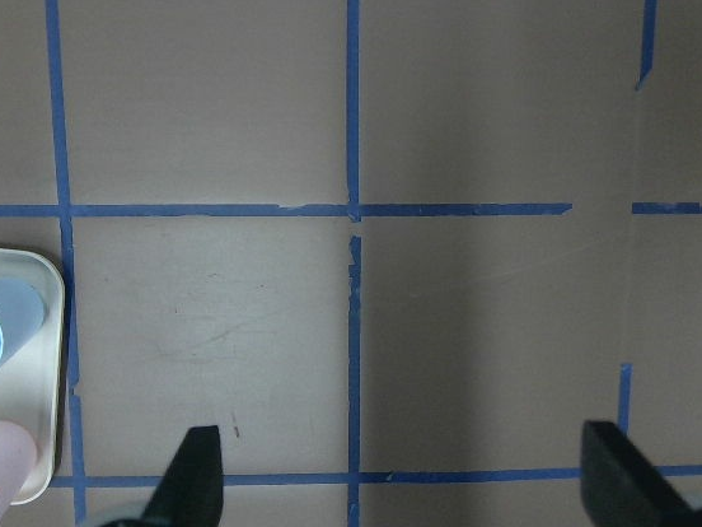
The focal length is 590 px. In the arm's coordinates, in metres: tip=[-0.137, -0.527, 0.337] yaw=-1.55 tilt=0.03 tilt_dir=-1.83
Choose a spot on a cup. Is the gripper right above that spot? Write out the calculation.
Cup: pixel (1, 317)
Where the gripper would land: (354, 245)
Gap right in the image ~ -0.257 m
Gap up in the image ~ -0.039 m
Image right, in the arm's axes = (cos(yaw), sin(yaw)) = (cos(-1.55), sin(-1.55)) = (0.021, -1.000)
Image up, in the arm's axes = (-sin(yaw), cos(yaw)) = (1.000, 0.021)
Move = gap right * image right + gap up * image up = -0.257 * (0.021, -1.000) + (-0.039) * (1.000, 0.021) = (-0.044, 0.256) m
Goal = tip + move = (-0.137, -0.527) + (-0.044, 0.256) = (-0.181, -0.271) m
Length of the move = sqrt((-0.044)**2 + 0.256**2) = 0.260 m
Lined up (within 0.02 m)? 0.260 >= 0.02, so no
